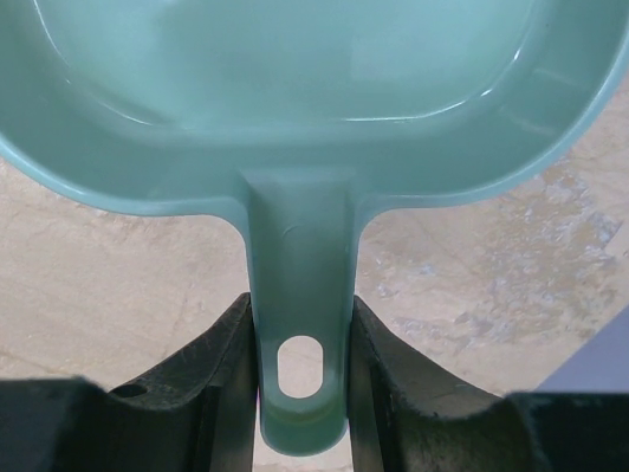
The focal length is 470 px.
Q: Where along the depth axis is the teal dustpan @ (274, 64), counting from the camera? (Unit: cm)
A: ~11.5 centimetres
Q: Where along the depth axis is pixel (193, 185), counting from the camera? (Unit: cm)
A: ~10.6 centimetres
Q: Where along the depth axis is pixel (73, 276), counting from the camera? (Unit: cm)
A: ~20.6 centimetres
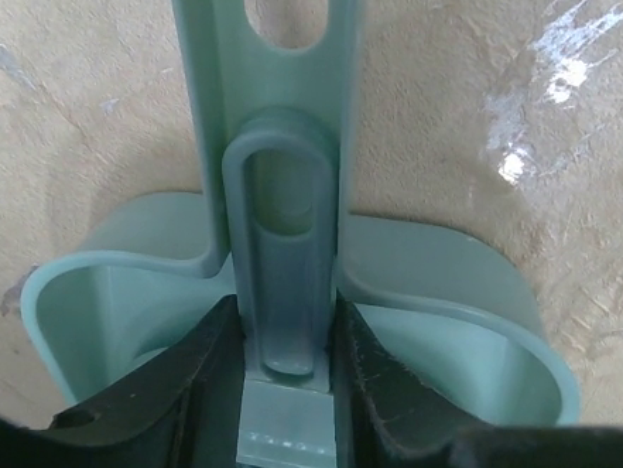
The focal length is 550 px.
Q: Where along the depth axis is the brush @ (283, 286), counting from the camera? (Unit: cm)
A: ~12.6 centimetres
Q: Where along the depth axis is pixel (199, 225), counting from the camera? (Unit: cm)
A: ~12.9 centimetres
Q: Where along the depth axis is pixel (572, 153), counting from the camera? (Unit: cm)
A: ~12.0 centimetres
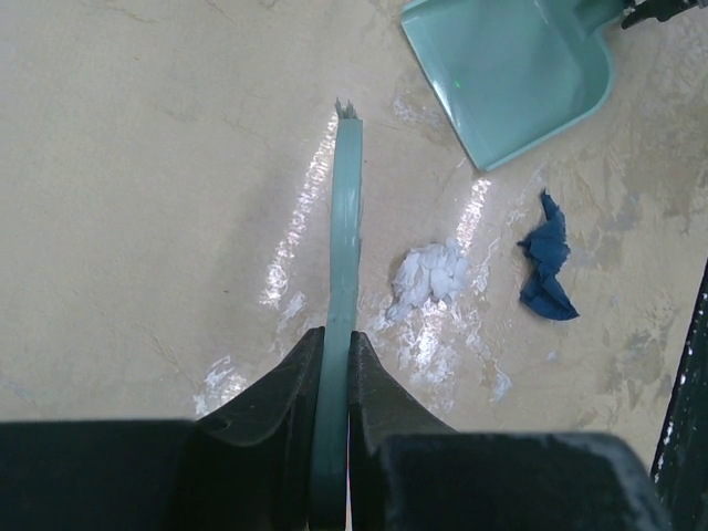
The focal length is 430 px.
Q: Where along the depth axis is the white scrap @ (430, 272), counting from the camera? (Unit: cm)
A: ~30.8 centimetres
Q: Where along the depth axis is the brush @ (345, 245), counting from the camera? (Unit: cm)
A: ~15.1 centimetres
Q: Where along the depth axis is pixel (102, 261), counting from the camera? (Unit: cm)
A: ~30.5 centimetres
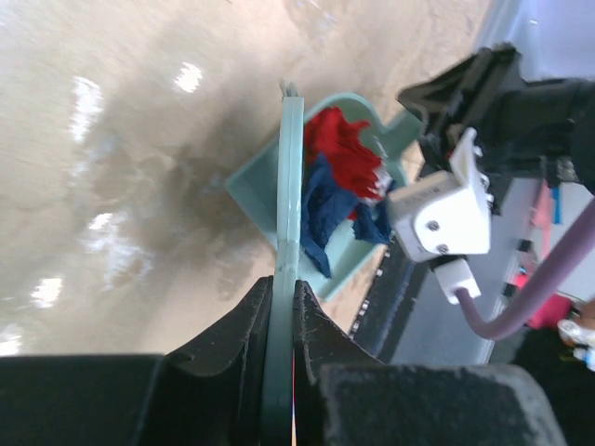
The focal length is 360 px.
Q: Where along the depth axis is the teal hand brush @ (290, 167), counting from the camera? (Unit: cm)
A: ~15.3 centimetres
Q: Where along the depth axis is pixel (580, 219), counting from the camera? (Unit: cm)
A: ~9.1 centimetres
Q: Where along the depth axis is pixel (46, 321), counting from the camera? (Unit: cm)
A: ~19.3 centimetres
